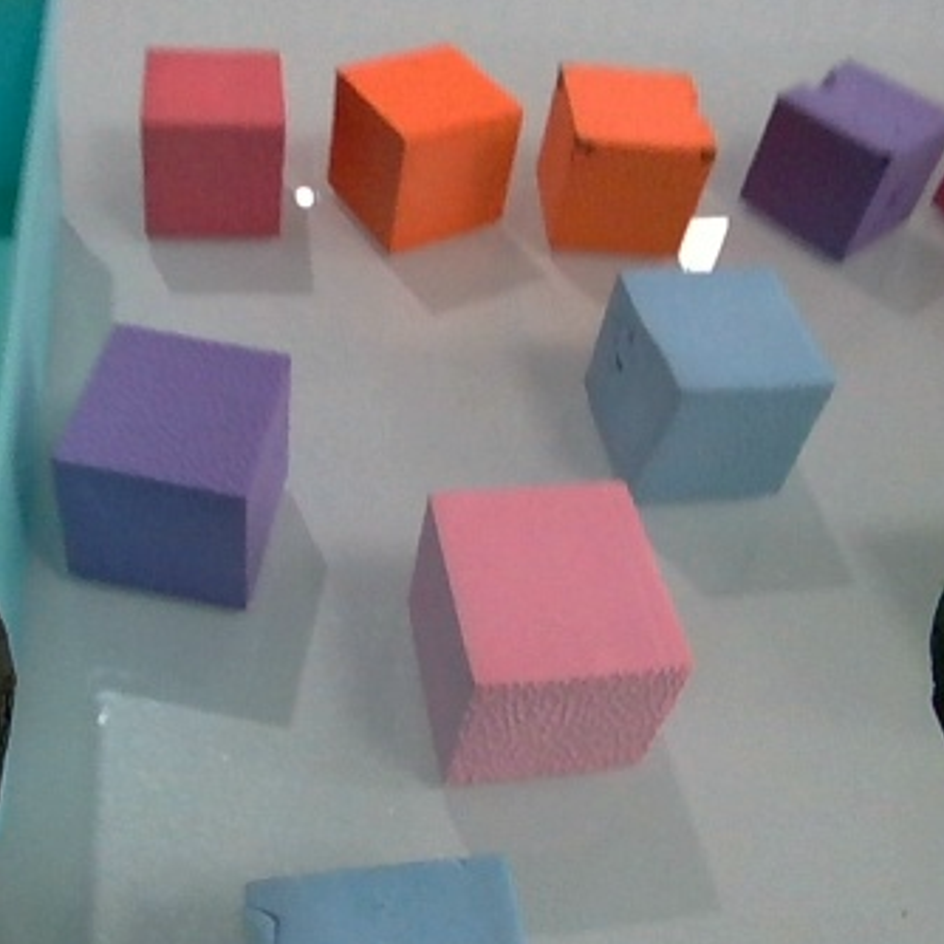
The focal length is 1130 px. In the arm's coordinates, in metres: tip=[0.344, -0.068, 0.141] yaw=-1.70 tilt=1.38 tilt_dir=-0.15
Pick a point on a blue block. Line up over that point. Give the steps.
Blue block: at (710, 377)
Spot straight below the gripper: below the picture
Gap right in the picture ≈ 0.131 m
Gap up in the picture ≈ 0.209 m
Picture right, in the arm's axes = (cos(yaw), sin(yaw)) = (cos(-1.70), sin(-1.70)) = (-0.129, -0.992)
Picture up, in the arm's axes = (-sin(yaw), cos(yaw)) = (0.992, -0.129)
Move = gap right × picture right + gap up × picture up = 0.131 × (-0.129, -0.992) + 0.209 × (0.992, -0.129) = (0.190, -0.157) m
Goal = tip + move = (0.344, -0.068) + (0.190, -0.157) = (0.534, -0.225) m
Distance to move = √(0.190² + (-0.157)²) = 0.246 m
Lined up before the move (within 0.02 m)? 0.246 ≥ 0.02, so no
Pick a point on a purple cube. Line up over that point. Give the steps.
Purple cube: at (170, 462)
Spot straight below the gripper: below the picture
Gap right in the picture ≈ -0.037 m
Gap up in the picture ≈ 0.160 m
Picture right, in the arm's axes = (cos(yaw), sin(yaw)) = (cos(-1.70), sin(-1.70)) = (-0.129, -0.992)
Picture up, in the arm's axes = (-sin(yaw), cos(yaw)) = (0.992, -0.129)
Move = gap right × picture right + gap up × picture up = -0.037 × (-0.129, -0.992) + 0.160 × (0.992, -0.129) = (0.163, 0.016) m
Goal = tip + move = (0.344, -0.068) + (0.163, 0.016) = (0.507, -0.052) m
Distance to move = √(0.163² + 0.016²) = 0.164 m
Lined up before the move (within 0.02 m)? 0.164 ≥ 0.02, so no
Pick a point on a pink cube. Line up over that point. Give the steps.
Pink cube: at (546, 631)
Spot straight below the gripper: below the picture
Gap right in the picture ≈ 0.064 m
Gap up in the picture ≈ 0.110 m
Picture right, in the arm's axes = (cos(yaw), sin(yaw)) = (cos(-1.70), sin(-1.70)) = (-0.129, -0.992)
Picture up, in the arm's axes = (-sin(yaw), cos(yaw)) = (0.992, -0.129)
Move = gap right × picture right + gap up × picture up = 0.064 × (-0.129, -0.992) + 0.110 × (0.992, -0.129) = (0.101, -0.078) m
Goal = tip + move = (0.344, -0.068) + (0.101, -0.078) = (0.445, -0.146) m
Distance to move = √(0.101² + (-0.078)²) = 0.128 m
Lined up before the move (within 0.02 m)? 0.128 ≥ 0.02, so no
